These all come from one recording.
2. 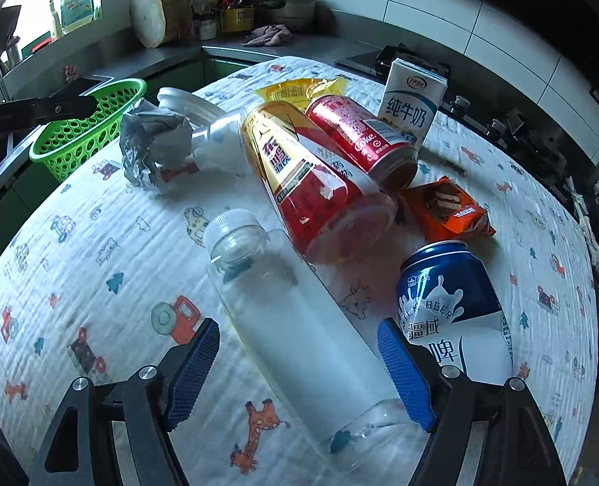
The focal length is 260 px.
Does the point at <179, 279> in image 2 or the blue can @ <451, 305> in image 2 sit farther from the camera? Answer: The point at <179, 279> in image 2 is further.
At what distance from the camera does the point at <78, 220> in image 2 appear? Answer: Approximately 19.0cm.
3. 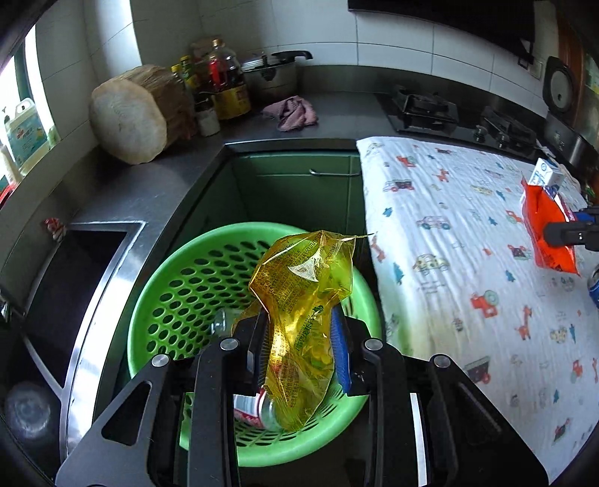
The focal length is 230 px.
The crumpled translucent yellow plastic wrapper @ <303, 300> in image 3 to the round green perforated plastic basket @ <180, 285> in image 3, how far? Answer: About 23.8cm, straight-line.
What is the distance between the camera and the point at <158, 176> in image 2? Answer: I'd say 20.1cm.
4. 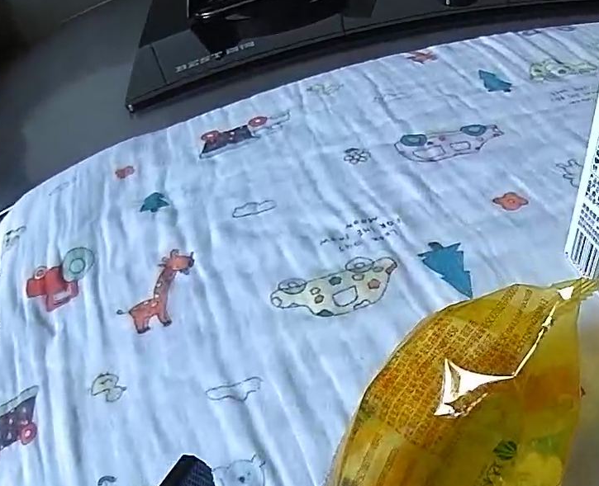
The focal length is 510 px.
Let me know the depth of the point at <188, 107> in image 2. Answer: That's 19.7cm.
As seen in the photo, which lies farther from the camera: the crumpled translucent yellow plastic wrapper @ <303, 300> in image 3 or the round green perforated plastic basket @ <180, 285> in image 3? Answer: It's the round green perforated plastic basket.
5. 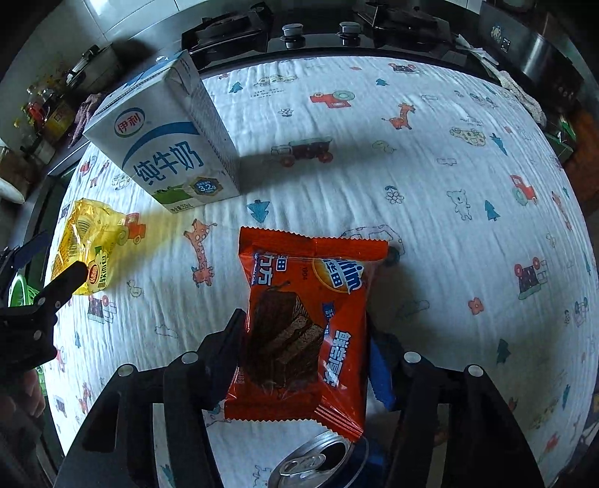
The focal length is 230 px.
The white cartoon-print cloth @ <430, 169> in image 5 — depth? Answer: That's 15.2cm.
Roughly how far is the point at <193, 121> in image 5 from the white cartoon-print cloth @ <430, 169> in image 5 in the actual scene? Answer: Just about 16.9cm.
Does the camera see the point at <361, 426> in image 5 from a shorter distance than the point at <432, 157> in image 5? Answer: yes
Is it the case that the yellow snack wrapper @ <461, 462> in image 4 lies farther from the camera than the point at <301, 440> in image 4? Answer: no
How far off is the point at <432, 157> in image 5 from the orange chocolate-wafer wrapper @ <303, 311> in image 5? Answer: It comes to 16.3cm.
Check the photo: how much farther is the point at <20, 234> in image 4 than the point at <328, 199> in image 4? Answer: Something like 5.1cm.
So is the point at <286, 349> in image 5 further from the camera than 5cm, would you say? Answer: yes
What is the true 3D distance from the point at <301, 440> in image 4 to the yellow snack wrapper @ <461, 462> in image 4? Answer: Roughly 7.2cm in a straight line.
